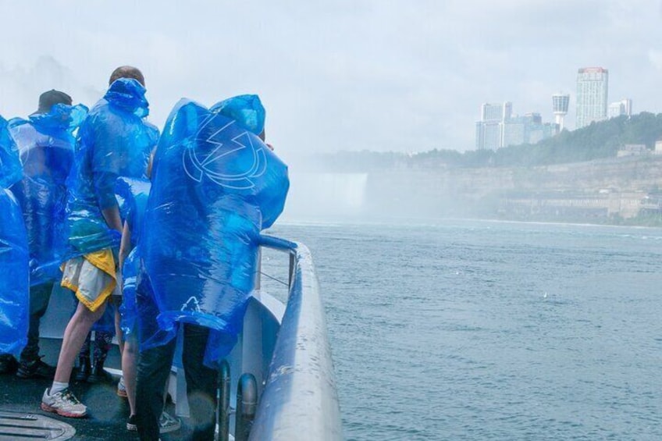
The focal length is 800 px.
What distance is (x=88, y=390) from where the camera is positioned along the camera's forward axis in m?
3.62

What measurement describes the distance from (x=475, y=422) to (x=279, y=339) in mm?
13903

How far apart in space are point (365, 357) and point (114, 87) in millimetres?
16006

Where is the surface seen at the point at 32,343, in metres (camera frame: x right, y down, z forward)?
(-1.42, 0.59, 3.80)

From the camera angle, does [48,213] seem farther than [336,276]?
No

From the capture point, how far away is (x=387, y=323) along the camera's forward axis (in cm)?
2341

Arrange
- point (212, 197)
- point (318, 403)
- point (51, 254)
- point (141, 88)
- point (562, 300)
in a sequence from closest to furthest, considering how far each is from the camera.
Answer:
point (318, 403) → point (212, 197) → point (141, 88) → point (51, 254) → point (562, 300)

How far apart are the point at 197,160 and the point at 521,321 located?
81.1 ft

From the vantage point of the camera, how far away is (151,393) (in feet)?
8.17

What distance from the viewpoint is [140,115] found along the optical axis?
10.2 feet

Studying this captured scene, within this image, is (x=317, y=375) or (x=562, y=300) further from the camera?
(x=562, y=300)

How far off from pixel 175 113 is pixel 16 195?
1629mm

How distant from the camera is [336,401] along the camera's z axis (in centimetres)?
97

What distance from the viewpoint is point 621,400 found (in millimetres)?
17375

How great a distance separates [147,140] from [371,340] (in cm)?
1791

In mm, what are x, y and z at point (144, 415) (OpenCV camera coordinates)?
(-588, 614, 2514)

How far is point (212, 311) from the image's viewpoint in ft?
7.51

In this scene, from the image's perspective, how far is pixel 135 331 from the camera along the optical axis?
2701mm

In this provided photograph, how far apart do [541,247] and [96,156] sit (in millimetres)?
65415

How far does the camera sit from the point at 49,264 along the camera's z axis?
371 cm

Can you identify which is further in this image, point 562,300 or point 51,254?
point 562,300

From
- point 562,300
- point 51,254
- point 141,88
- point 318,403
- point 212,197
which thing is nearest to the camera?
point 318,403

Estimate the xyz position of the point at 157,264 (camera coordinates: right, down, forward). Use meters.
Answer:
(-0.50, 0.13, 2.32)
